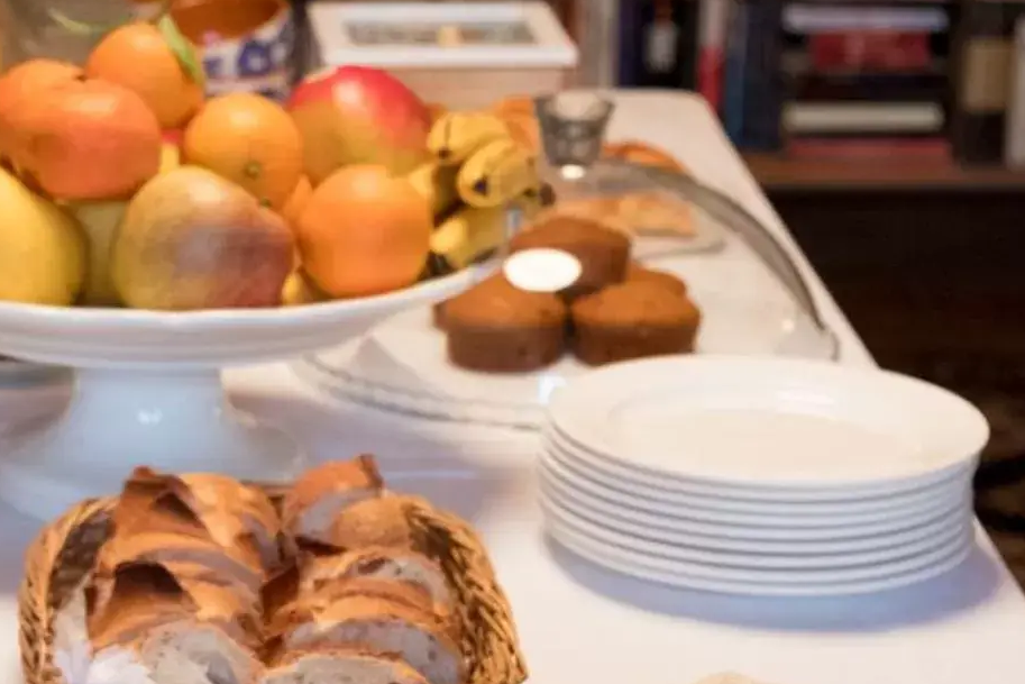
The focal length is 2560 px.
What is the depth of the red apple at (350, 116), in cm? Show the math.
Edges: (290, 114), (429, 114)
Actual size ~ 8.4 cm
Apparent size = 429 - 290 = 139 px
Distance = focal length * actual size / apparent size = 2560 * 8.4 / 139 = 154.7 cm
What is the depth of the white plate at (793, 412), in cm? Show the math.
Edges: (547, 409), (989, 431)
Actual size ~ 26.4 cm
Apparent size = sqrt((989 - 547)**2 + (431 - 409)**2) = 443 px
Distance = focal length * actual size / apparent size = 2560 * 26.4 / 443 = 152.6 cm
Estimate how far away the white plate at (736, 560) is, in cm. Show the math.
Edges: (554, 546), (973, 552)
Actual size ~ 22.6 cm
Apparent size = sqrt((973 - 554)**2 + (552 - 546)**2) = 419 px
Distance = focal length * actual size / apparent size = 2560 * 22.6 / 419 = 138.1 cm
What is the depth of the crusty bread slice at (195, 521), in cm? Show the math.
Edges: (113, 511), (282, 537)
Actual size ~ 8.3 cm
Apparent size = sqrt((282 - 113)**2 + (537 - 511)**2) = 171 px
Distance = focal length * actual size / apparent size = 2560 * 8.3 / 171 = 124.3 cm
